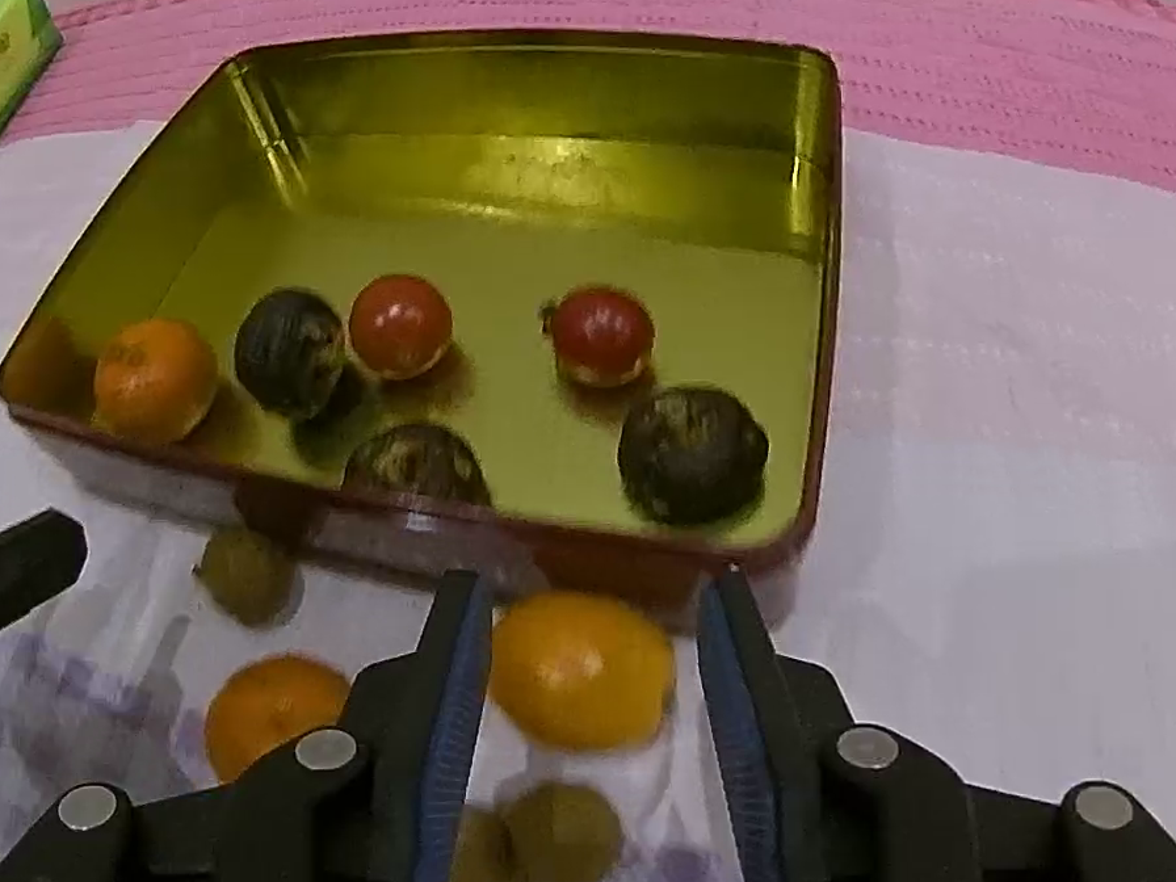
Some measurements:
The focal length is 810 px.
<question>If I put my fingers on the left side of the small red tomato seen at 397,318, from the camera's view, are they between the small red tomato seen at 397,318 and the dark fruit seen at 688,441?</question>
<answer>no</answer>
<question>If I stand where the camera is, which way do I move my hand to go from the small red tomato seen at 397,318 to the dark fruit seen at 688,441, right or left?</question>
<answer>right</answer>
